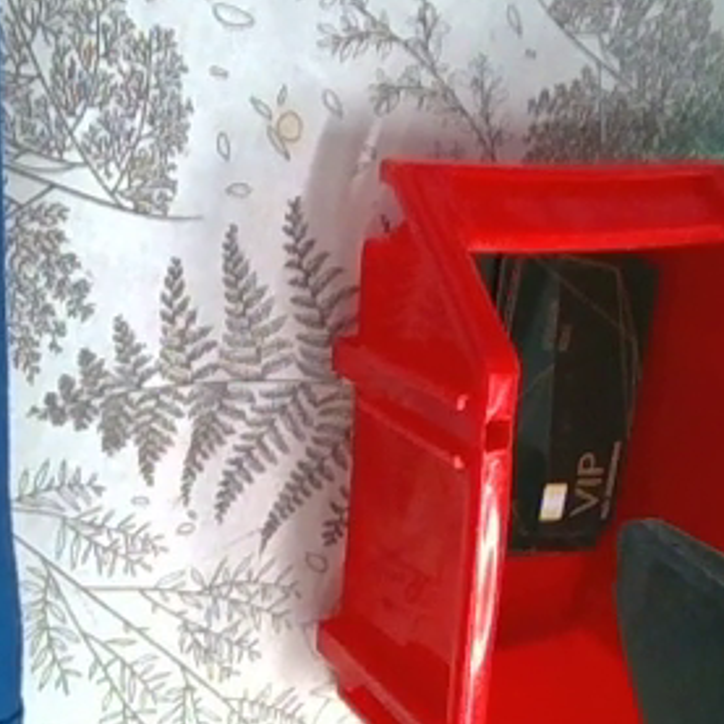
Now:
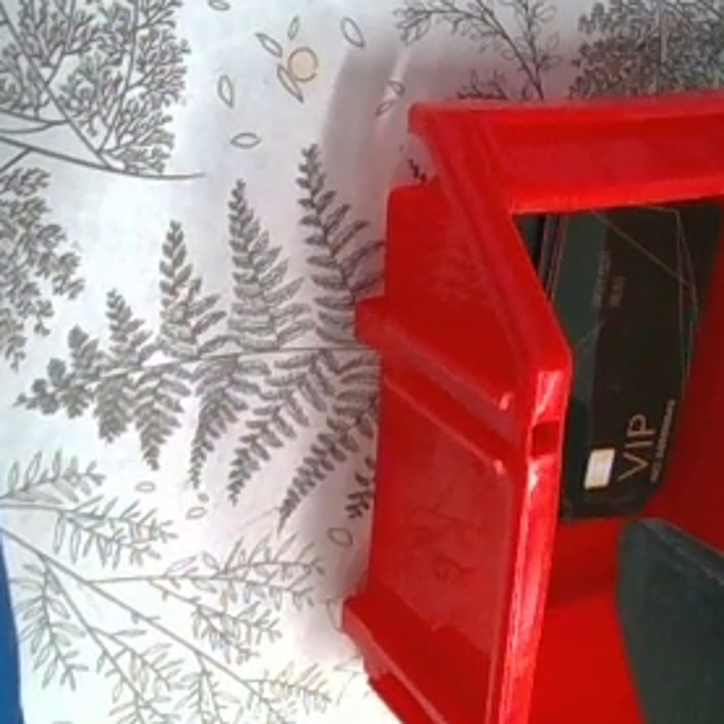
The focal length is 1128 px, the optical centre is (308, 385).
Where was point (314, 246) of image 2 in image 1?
[297, 288]
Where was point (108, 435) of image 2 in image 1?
[109, 449]
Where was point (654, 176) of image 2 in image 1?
[593, 227]
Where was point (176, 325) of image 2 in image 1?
[173, 351]
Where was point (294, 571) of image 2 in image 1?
[273, 592]
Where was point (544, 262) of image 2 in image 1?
[501, 302]
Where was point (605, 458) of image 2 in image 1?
[558, 492]
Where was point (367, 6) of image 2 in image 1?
[345, 81]
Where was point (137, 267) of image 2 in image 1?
[140, 296]
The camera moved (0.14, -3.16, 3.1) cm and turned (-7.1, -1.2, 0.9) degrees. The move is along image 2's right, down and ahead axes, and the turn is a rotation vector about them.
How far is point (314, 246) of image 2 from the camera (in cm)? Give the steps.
Match in image 1: (297, 288)
Lens distortion: small
With the camera's turn undone = (297, 288) rotated by (7.1, 1.2, -0.9) degrees = (318, 145)
Shift in y = 145 - 246 = -101 px
Pixels from centre = 145 - 385 = -240 px
Depth = (focal length · move down - pixels from centre · move ahead) / shift = (1128 · (-3.16) - (-240) · 3.1) / (-101) = (-3564.48 - (-744)) / (-101) = -2820.48 / (-101) = 27.9 cm
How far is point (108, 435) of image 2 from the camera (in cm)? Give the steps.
Match in image 1: (109, 449)
Lens distortion: small
With the camera's turn undone = (109, 449) rotated by (7.1, 1.2, -0.9) degrees = (133, 312)
Shift in y = 312 - 435 = -123 px
Pixels from centre = 312 - 385 = -73 px
Depth = (focal length · move down - pixels from centre · move ahead) / shift = (1128 · (-3.16) - (-73) · 3.1) / (-123) = (-3564.48 - (-226.3)) / (-123) = -3338.18 / (-123) = 27.1 cm
